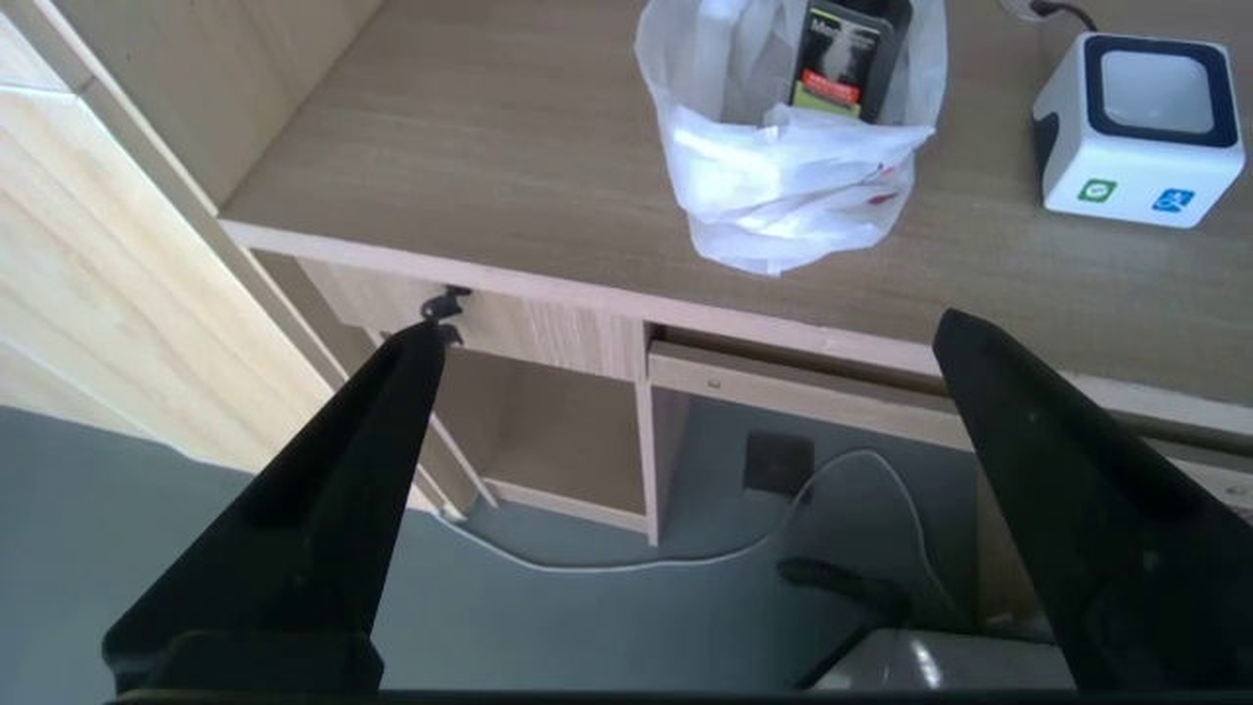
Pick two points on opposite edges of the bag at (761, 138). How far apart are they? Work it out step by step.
Physical span ≈ 15.1 cm
Endpoints: (662, 138), (927, 138)
Span in the image = 927 - 662 = 265 px
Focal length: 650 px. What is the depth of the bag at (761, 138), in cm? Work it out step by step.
Depth = focal length × physical span / span in the image = 650 × 15.1 / 265 = 37.0 cm
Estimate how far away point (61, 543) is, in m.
1.045
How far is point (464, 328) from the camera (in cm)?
51.2
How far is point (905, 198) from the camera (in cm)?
38.7
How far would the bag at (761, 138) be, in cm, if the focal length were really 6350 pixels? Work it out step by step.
Depth = focal length × physical span / span in the image = 6350 × 15.1 / 265 = 361.8 cm
